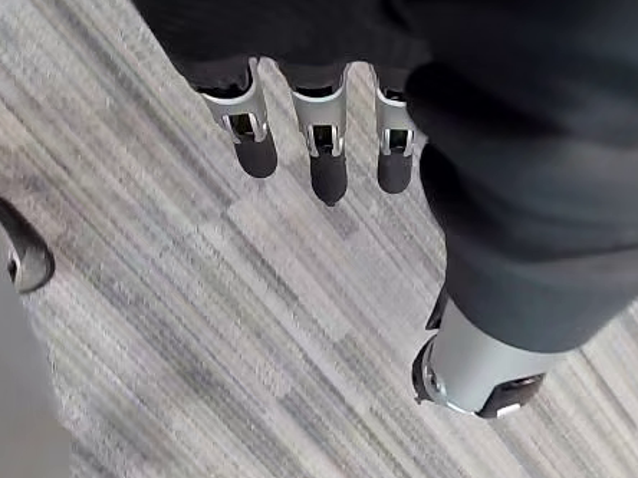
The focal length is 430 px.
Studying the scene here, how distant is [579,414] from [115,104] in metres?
0.841

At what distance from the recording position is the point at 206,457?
0.571 meters

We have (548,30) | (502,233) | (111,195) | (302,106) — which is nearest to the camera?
(548,30)

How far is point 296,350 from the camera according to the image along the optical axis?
597 millimetres

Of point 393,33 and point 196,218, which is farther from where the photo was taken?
point 196,218

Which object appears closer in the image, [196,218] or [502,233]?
[502,233]

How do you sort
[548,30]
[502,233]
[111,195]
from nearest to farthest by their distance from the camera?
1. [548,30]
2. [502,233]
3. [111,195]

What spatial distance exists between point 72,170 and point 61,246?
0.089 m

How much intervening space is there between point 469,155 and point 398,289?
0.580 metres

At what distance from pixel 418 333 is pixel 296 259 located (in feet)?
0.704

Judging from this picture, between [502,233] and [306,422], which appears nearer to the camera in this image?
[502,233]

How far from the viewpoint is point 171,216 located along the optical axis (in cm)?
57.2

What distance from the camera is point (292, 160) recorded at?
60.8 cm

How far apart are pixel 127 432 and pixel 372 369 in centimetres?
31.5

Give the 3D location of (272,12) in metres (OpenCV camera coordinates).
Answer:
(-0.008, -0.040, 0.081)

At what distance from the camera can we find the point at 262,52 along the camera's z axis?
9.6 centimetres

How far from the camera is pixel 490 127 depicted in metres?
0.060

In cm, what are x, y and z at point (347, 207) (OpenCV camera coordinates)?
(4.1, -4.3, 62.0)

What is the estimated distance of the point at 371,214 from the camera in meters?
0.627

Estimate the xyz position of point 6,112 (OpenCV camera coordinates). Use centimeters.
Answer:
(-34.1, -13.8, 53.8)

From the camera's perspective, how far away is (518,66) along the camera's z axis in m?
0.052

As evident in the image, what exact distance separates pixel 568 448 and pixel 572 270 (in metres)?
0.803

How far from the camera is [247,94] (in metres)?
0.143
